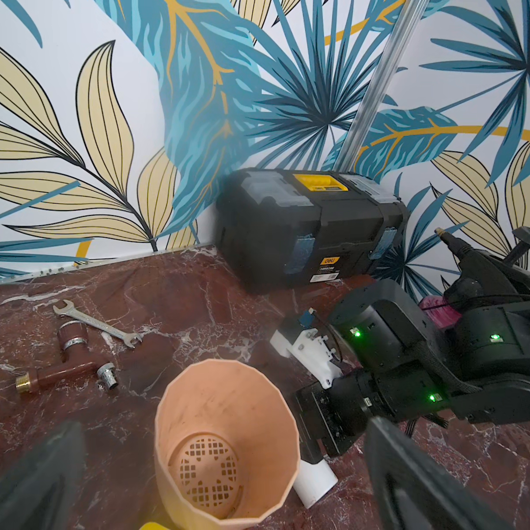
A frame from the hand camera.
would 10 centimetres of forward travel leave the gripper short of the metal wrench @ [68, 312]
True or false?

True.

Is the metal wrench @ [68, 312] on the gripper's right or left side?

Left.

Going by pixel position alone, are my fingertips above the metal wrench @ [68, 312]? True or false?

False.

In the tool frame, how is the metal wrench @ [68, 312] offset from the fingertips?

24.2 centimetres left, then 18.7 centimetres down, then 32.3 centimetres forward.

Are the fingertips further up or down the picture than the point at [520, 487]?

Up.

